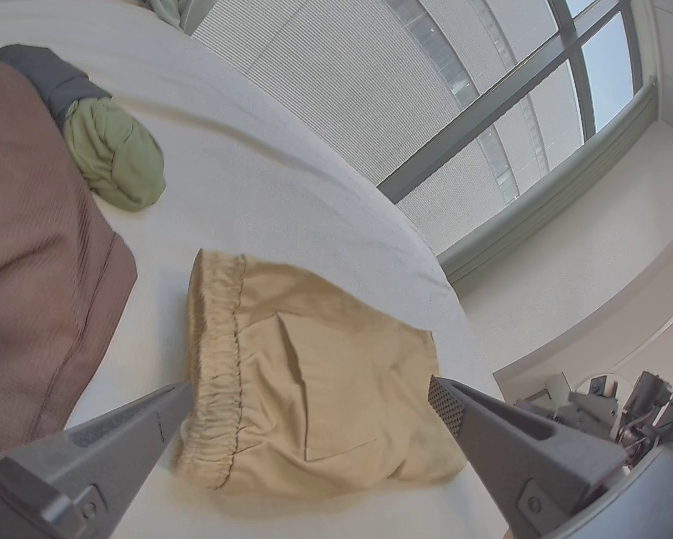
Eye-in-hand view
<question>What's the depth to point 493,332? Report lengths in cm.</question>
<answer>Around 175.8 centimeters</answer>
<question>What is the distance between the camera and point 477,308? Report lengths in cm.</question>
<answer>Around 188.4 centimeters</answer>
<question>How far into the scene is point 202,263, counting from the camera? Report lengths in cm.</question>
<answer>Around 15.0 centimeters</answer>
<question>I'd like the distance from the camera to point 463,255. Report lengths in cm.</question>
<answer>Around 177.1 centimeters</answer>
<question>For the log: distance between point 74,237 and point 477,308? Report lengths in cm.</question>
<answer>Around 221.5 centimeters</answer>
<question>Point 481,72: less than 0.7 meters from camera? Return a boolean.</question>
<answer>False</answer>
